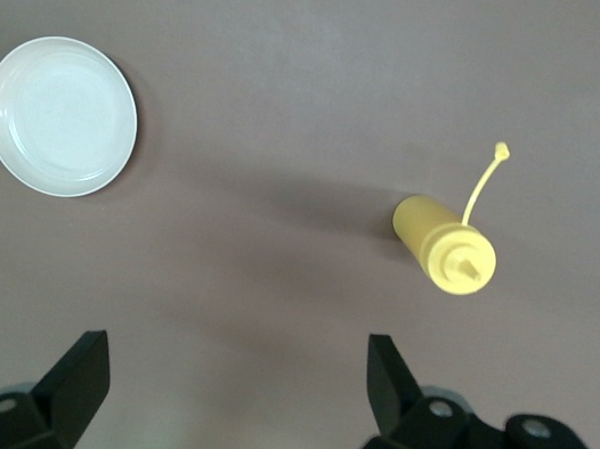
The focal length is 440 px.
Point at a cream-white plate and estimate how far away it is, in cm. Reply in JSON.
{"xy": [58, 103], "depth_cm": 56.5}
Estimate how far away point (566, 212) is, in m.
0.542
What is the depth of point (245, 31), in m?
0.536
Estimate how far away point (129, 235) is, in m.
0.593
